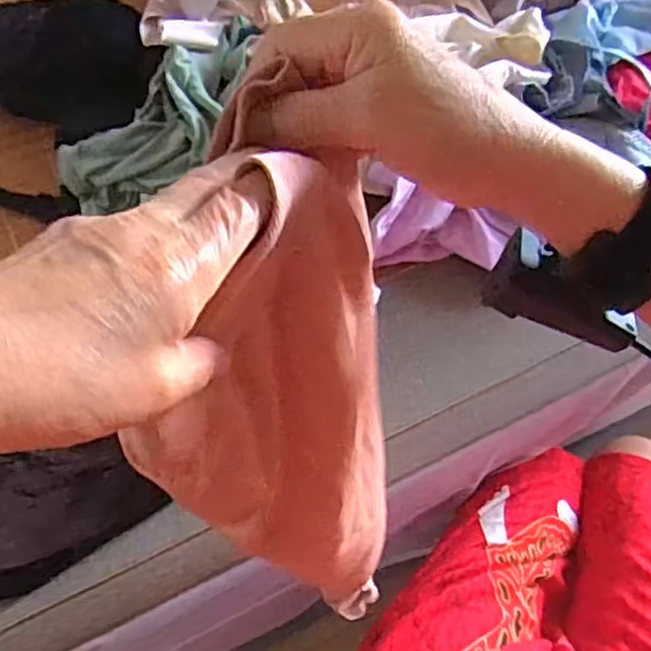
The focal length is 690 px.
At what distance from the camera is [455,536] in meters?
0.607

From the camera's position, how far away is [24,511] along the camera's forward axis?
532 millimetres

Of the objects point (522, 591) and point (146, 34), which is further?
point (146, 34)

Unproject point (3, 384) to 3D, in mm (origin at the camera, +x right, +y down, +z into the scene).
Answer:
(-83, 16, 192)

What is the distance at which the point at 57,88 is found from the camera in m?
0.752

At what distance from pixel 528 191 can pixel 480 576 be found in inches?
15.40

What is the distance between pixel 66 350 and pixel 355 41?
0.153m

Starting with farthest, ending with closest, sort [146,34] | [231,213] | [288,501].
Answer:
[146,34], [288,501], [231,213]

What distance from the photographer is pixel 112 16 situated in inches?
29.20

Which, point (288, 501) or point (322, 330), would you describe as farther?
point (288, 501)

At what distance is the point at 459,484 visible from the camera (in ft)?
1.991

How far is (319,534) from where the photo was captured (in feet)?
1.173

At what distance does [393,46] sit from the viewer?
0.846 feet

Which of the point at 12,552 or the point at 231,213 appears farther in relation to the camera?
the point at 12,552

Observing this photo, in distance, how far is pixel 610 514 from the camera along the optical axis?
606 mm

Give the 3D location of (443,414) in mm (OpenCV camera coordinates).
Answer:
(104, 78, 591)

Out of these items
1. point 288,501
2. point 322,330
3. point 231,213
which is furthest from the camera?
point 288,501

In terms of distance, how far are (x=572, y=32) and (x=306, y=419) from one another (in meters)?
0.561

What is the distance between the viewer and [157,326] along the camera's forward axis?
214mm

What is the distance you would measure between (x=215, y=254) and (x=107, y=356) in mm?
48

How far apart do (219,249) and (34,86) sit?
2.029 ft

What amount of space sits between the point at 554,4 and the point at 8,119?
0.575 metres

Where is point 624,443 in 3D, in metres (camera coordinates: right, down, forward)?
(0.316, 0.124, 0.687)
